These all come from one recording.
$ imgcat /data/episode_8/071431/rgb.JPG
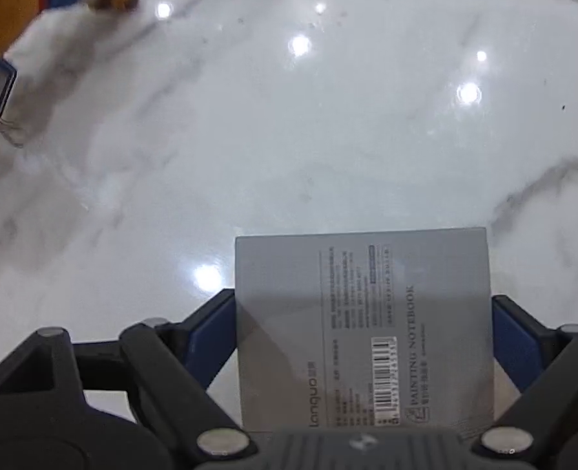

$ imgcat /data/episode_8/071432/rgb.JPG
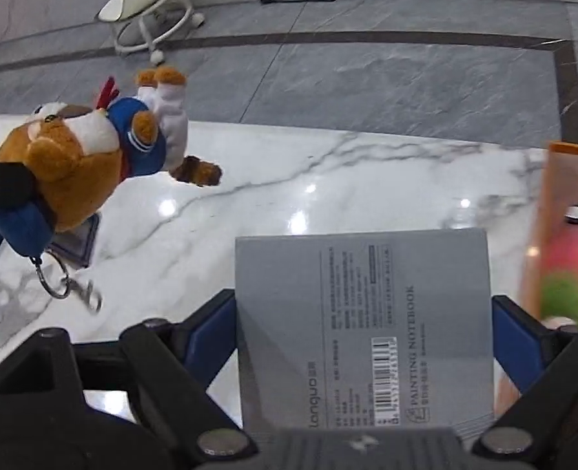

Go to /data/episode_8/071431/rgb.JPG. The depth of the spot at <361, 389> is 122 millimetres.
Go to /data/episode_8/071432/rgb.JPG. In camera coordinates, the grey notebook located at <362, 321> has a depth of 127 millimetres.
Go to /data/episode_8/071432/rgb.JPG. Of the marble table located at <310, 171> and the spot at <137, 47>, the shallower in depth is the marble table located at <310, 171>.
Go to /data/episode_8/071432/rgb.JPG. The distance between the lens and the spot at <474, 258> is 125 millimetres.
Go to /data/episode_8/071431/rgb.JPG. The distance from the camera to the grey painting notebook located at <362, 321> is 125 millimetres.
